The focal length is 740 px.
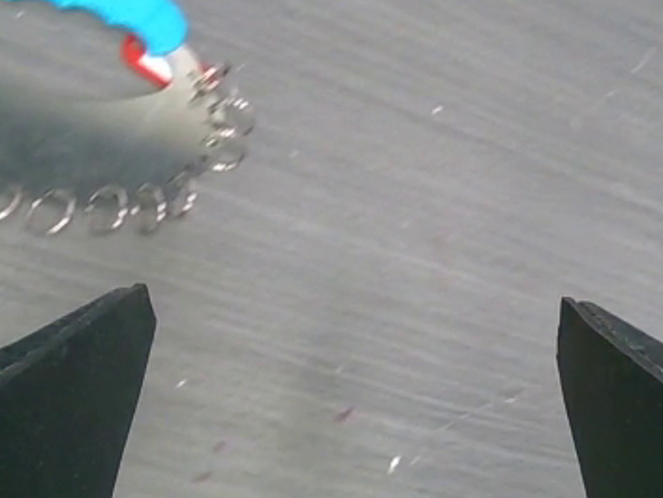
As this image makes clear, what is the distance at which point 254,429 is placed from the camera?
1.132ft

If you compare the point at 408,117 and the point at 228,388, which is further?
the point at 408,117

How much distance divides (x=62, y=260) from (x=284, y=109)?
0.133 m

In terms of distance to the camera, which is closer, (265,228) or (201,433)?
(201,433)

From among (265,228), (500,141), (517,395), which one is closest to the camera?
(265,228)

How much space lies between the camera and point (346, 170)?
1.275 feet

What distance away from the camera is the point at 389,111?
0.405 metres

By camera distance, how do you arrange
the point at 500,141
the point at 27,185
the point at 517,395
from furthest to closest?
the point at 500,141, the point at 517,395, the point at 27,185

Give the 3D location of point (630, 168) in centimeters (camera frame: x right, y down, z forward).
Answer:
(18.8, -5.1, 45.2)

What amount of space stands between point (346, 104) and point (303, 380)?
0.148 metres

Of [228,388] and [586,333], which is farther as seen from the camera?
[228,388]

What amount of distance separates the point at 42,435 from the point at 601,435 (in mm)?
88

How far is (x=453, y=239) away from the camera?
0.400m

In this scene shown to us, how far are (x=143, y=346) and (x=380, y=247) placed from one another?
0.242 meters

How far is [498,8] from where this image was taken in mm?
445

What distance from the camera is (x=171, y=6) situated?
37.2 cm

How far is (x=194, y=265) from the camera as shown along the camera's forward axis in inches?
13.87

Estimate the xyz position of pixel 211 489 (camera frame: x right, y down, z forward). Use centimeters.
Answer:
(-5.3, 10.7, 33.4)

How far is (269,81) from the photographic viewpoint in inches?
15.15

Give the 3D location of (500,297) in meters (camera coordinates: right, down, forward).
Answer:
(0.093, 0.027, 0.402)

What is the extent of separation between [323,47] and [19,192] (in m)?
0.173

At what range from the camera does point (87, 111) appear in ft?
1.152

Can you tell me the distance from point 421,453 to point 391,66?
8.25 inches
